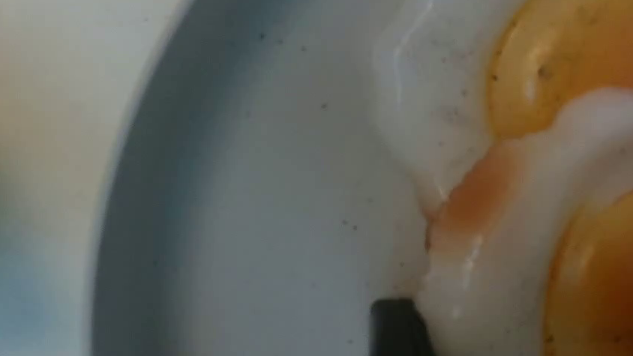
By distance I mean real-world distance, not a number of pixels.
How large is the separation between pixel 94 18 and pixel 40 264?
4.2 centimetres

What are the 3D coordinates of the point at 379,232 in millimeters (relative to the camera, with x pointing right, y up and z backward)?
(11, -9, -116)

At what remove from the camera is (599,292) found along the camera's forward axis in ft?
0.36

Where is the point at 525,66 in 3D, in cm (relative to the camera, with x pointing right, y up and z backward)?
(3.3, 1.8, -11.1)

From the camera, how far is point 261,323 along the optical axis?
116mm

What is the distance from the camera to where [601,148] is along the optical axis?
0.11 meters

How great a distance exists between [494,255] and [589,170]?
0.02 meters

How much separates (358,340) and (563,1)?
66 mm

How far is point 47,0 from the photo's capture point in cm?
10.8

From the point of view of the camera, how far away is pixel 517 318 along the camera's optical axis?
0.354 feet

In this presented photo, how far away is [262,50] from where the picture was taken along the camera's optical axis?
0.10 m

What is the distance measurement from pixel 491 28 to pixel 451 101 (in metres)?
0.01

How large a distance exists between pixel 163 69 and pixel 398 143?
4.0 centimetres

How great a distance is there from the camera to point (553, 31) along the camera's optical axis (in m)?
0.11

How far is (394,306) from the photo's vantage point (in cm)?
10.9

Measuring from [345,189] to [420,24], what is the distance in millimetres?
29

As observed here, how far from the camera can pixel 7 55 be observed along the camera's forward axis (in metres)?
0.11

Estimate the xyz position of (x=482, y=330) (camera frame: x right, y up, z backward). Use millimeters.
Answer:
(26, -24, -106)
